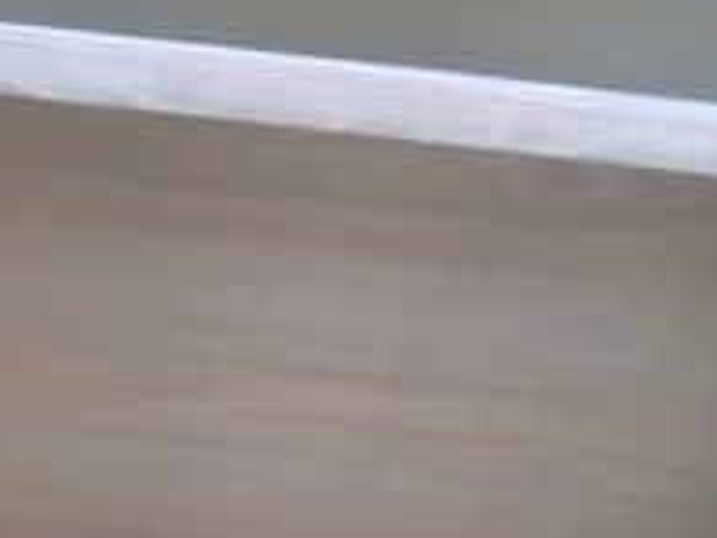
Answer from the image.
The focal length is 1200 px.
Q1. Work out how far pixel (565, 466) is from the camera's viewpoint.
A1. The camera is 38.2 in from pixel (565, 466).

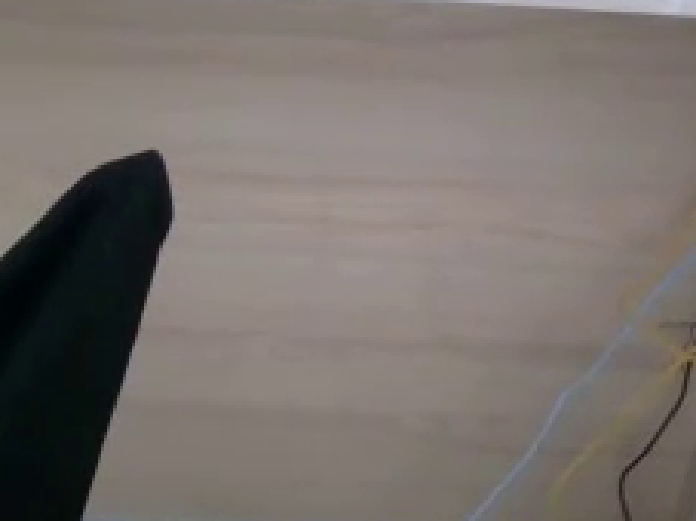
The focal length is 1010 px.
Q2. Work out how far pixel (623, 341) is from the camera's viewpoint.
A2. The camera is 39.7 in from pixel (623, 341).

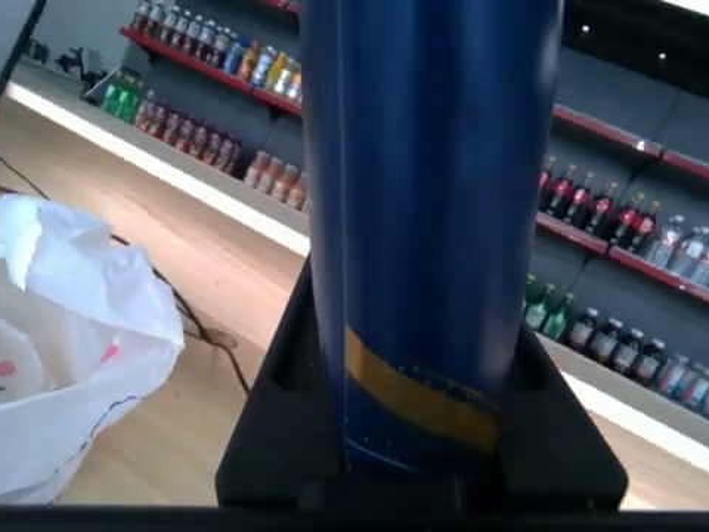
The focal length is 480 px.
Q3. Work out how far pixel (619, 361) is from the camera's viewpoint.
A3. The camera is 68.3 in from pixel (619, 361).

